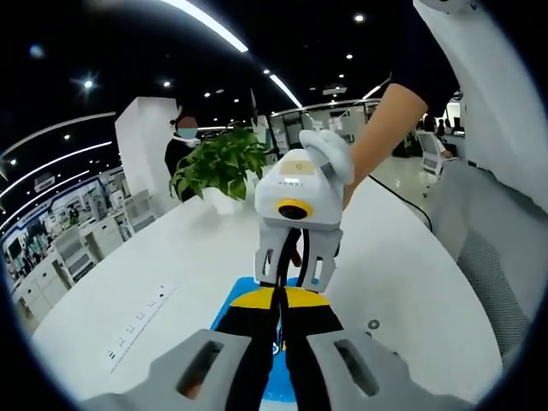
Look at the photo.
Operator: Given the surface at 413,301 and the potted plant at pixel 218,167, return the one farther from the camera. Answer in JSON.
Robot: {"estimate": "potted plant at pixel 218,167"}
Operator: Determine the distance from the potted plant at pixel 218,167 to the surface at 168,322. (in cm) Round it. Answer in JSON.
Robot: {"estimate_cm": 49}
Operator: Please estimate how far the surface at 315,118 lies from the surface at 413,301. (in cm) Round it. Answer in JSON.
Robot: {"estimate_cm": 596}
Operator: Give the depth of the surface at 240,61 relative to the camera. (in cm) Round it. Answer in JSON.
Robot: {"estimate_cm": 273}
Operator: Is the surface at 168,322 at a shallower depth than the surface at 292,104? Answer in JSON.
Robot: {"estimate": true}
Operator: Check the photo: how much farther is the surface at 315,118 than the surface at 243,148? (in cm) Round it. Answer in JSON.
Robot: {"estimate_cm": 464}
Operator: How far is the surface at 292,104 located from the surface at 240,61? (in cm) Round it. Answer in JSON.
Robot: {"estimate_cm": 280}
